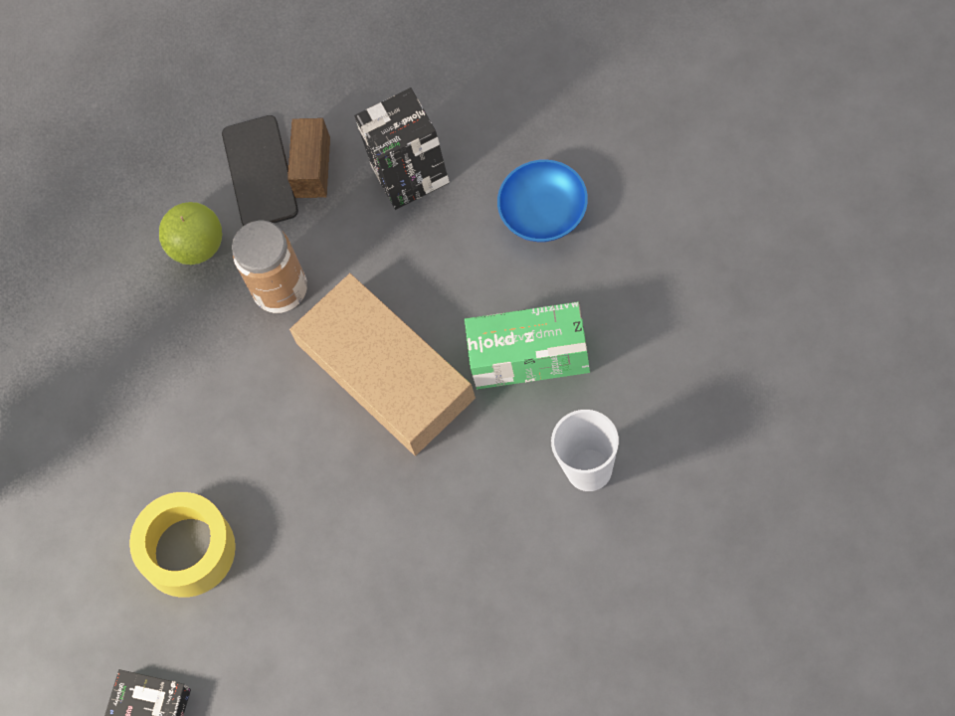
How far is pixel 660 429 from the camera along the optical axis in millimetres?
2222

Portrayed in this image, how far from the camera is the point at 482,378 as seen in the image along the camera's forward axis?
223.3 centimetres

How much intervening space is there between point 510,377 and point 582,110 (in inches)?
14.61

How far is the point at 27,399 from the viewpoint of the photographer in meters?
2.32

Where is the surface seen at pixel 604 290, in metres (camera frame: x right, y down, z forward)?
(0.151, -0.080, 2.294)

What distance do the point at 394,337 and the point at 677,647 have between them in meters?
0.48

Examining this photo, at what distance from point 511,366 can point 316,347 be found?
0.762ft

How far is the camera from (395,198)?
7.666 feet

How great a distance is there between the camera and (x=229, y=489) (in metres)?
2.25

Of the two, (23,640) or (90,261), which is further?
(90,261)

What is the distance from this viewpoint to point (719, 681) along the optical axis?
2.11m

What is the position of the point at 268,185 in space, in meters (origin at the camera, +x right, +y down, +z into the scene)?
(-0.259, -0.214, 2.384)

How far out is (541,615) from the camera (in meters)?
2.15

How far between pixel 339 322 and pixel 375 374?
0.08 meters

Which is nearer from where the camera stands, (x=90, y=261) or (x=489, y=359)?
(x=489, y=359)

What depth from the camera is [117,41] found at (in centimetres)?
249.5

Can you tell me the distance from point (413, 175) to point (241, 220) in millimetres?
228

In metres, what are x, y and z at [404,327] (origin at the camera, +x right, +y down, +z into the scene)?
(-0.085, -0.035, 2.250)

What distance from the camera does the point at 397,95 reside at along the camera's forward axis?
2265 millimetres

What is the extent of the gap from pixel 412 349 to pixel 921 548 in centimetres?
61.9

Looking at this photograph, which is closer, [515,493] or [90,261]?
[515,493]
